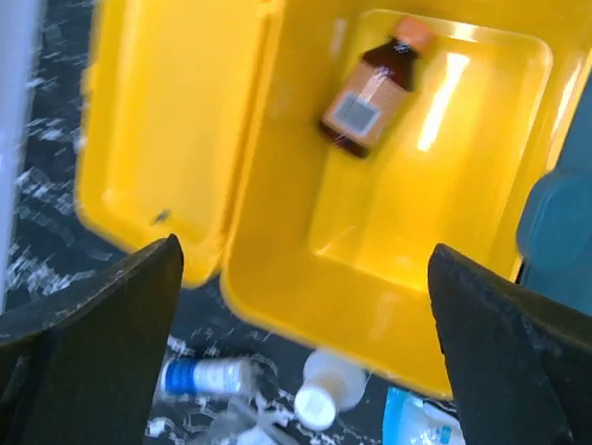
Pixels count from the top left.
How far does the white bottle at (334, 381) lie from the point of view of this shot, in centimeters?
31.5
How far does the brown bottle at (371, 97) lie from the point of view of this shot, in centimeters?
31.9
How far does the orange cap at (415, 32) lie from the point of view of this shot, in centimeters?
31.3
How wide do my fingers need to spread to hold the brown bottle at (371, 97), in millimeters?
39
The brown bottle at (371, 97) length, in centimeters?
9.6
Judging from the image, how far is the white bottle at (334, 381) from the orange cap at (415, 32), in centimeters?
23.8
